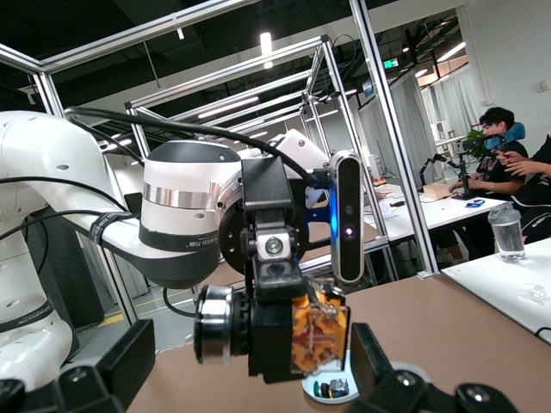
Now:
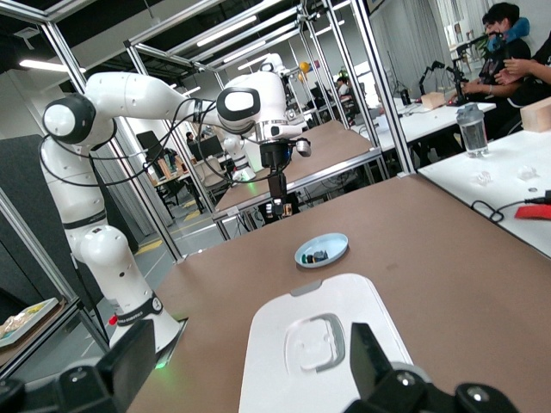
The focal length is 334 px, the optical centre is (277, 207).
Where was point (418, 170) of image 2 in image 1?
[442, 271]
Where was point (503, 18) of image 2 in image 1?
[500, 121]
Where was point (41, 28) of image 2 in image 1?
[33, 78]
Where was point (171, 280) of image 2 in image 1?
hidden
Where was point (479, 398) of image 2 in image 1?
on the gripper
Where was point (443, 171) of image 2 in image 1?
[476, 276]
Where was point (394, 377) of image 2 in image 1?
on the gripper
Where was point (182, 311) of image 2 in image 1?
out of view
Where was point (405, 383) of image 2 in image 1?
on the gripper
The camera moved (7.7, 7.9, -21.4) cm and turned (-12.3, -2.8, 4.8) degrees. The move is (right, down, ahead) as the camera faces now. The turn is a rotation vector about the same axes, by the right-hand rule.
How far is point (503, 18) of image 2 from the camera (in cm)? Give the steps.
Match in image 1: (500, 121)
Lens distortion: small
Without the rotation = (500, 121) rotated by (12.3, 2.8, -4.8) degrees = (535, 11)
Disparity in x = 535 - 503 = 32 px
Pixels from centre = 535 - 277 = 258 px
Depth = (focal length * move right - pixels from centre * move ahead) / disparity = (334 * 7.7 - 258 * (-21.4)) / 32 = (2571.8 - (-5521.2)) / 32 = 8093 / 32 = 252.9 cm
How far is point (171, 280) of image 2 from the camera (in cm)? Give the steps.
Match in image 1: hidden, so can't triangulate
Depth: about 141.2 cm
